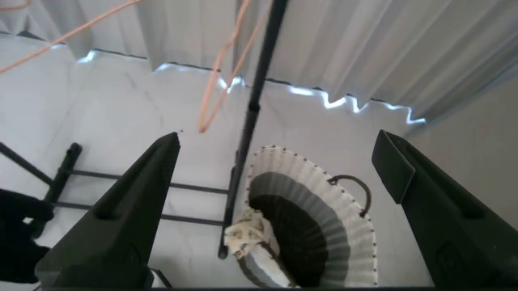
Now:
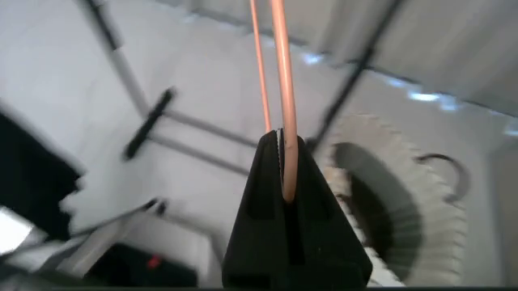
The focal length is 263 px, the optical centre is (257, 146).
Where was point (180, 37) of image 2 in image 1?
[79, 81]
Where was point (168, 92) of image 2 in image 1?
[72, 149]
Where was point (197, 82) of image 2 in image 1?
[108, 128]
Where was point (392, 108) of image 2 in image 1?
[310, 118]
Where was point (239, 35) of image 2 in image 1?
[145, 68]
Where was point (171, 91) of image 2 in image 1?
[76, 147]
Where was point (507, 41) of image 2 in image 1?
[388, 49]
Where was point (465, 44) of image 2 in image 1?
[357, 54]
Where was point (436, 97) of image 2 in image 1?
[346, 100]
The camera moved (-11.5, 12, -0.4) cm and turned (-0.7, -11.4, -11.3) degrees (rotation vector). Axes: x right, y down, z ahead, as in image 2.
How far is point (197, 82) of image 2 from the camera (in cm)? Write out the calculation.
Match in image 1: (108, 128)
Lens distortion: small
Corrected for the turn = (108, 128) rotated by (0.7, 11.4, 11.3) degrees = (176, 105)
Parallax in y = 105 - 82 = 23 px
Pixels from centre = 105 - 146 = -41 px
Depth = (focal length × move down - pixels from centre × move ahead) / parallax = (263 × 12 - (-41) × (-0.4)) / 23 = (3156 - 16.4) / 23 = 3139.6 / 23 = 136.5 cm
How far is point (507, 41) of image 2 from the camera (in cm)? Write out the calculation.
Match in image 1: (388, 49)
Lens distortion: small
Corrected for the turn = (388, 49) rotated by (0.7, 11.4, 11.3) degrees = (483, 69)
Parallax in y = 69 - 41 = 28 px
Pixels from centre = 69 - 146 = -77 px
Depth = (focal length × move down - pixels from centre × move ahead) / parallax = (263 × 12 - (-77) × (-0.4)) / 28 = (3156 - 30.8) / 28 = 3125.2 / 28 = 111.6 cm
